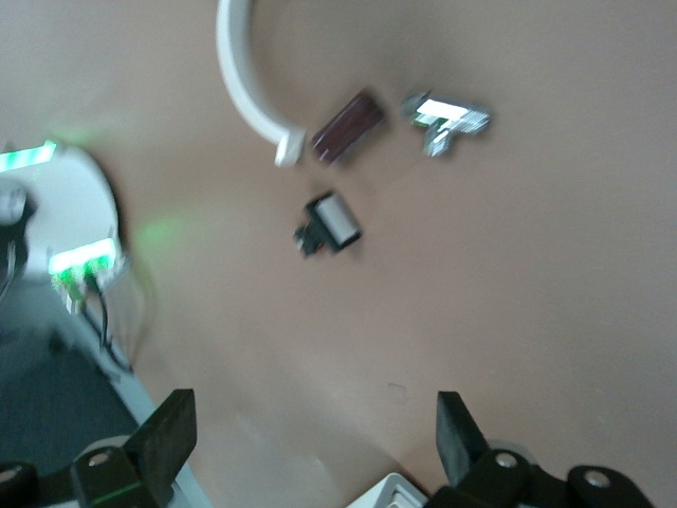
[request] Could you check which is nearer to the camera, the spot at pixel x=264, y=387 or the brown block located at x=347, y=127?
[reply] Looks like the brown block located at x=347, y=127.
